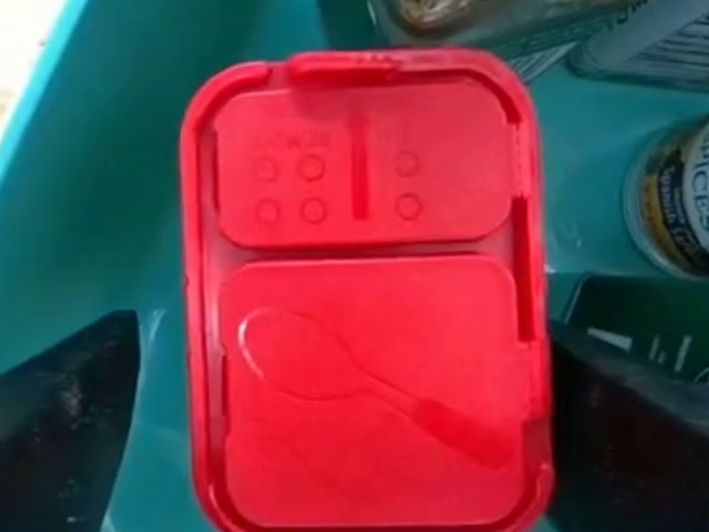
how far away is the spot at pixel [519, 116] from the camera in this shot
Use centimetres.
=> 8.2 cm
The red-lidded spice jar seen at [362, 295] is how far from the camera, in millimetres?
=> 81 mm
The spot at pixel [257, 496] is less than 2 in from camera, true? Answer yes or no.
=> no
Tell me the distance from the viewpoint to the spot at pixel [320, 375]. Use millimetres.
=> 81 mm
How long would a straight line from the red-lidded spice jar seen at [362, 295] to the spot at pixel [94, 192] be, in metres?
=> 0.062 m
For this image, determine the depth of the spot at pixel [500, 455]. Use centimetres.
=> 8.3 cm
